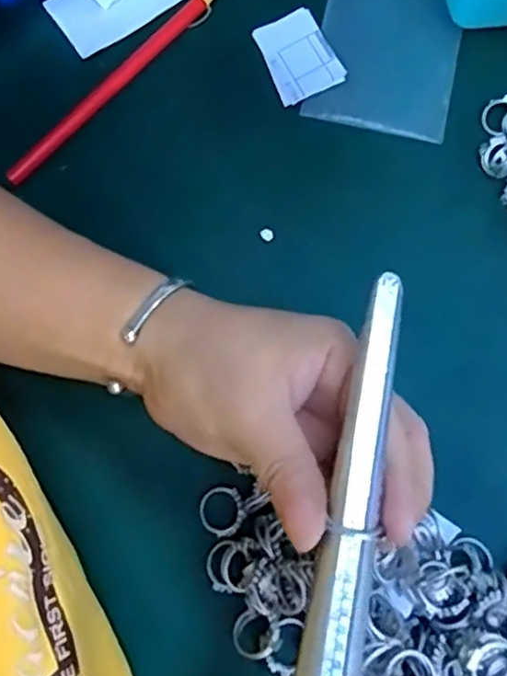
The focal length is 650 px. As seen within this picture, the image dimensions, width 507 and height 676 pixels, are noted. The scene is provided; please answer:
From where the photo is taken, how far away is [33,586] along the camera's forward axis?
8.59 inches

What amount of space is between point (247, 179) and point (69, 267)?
0.126m

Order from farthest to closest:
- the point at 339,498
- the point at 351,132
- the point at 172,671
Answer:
the point at 351,132 > the point at 172,671 > the point at 339,498

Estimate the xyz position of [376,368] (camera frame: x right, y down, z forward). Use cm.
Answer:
(4.2, 1.0, 22.4)

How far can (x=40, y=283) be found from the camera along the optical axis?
26.4cm

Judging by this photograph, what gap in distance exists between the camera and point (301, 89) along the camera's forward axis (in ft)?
1.164

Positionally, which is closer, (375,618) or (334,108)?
(375,618)

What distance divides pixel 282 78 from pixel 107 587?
0.912 feet

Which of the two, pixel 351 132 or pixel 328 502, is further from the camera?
pixel 351 132

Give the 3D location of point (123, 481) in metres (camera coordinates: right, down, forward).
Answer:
(-0.062, 0.068, 0.325)

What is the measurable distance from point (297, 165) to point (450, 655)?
242 mm

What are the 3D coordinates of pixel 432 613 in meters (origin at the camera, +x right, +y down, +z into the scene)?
(0.076, 0.115, 0.287)

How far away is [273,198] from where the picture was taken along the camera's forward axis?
35.0 cm

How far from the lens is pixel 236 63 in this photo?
0.362 meters

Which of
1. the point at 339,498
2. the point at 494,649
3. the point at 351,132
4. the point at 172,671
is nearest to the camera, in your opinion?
the point at 339,498

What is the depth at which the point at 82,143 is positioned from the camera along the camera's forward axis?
35.6 centimetres

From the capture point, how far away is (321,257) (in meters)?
0.342

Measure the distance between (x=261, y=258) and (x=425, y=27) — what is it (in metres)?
0.169

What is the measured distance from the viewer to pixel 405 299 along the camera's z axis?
1.108 feet

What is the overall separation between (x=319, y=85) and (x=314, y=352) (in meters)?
0.184

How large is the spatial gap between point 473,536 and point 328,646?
0.126m

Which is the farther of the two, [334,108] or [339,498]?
[334,108]

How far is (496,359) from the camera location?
33.3 centimetres
